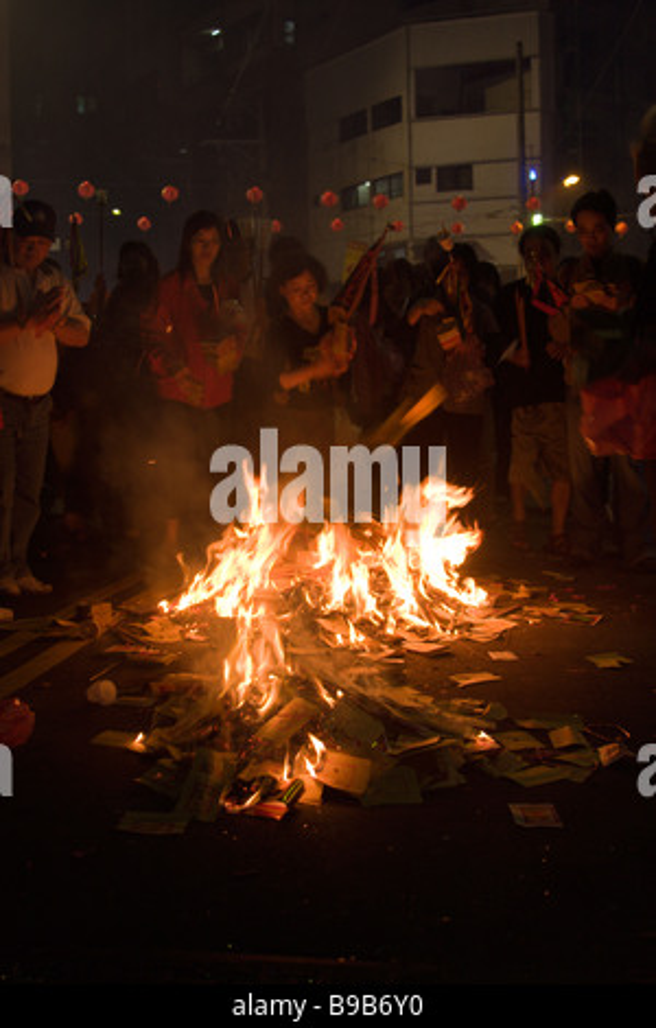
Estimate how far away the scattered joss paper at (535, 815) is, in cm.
353.5
